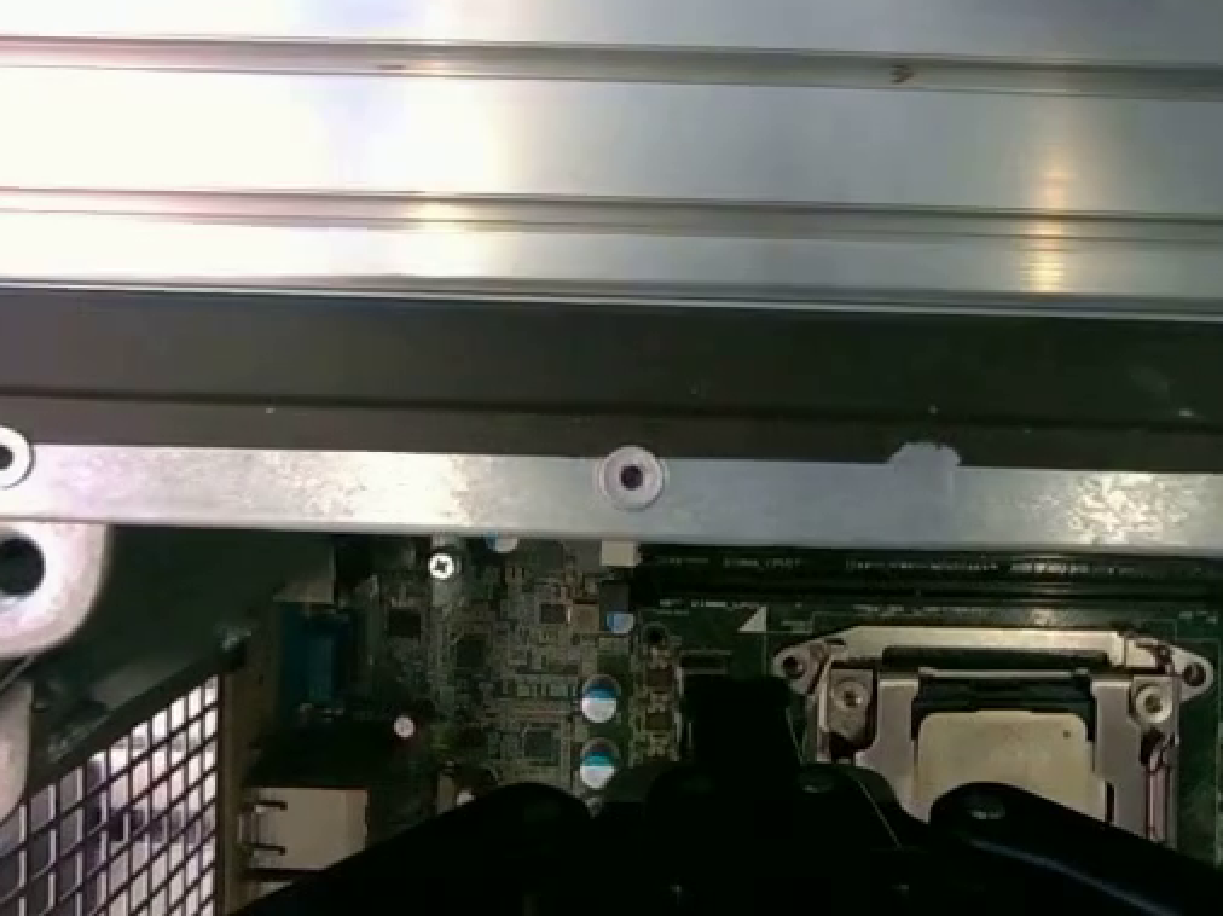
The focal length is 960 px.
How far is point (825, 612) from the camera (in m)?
0.223
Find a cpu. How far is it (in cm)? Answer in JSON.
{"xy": [1013, 757], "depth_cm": 21.4}
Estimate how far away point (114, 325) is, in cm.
7.4
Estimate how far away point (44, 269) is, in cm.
25.2
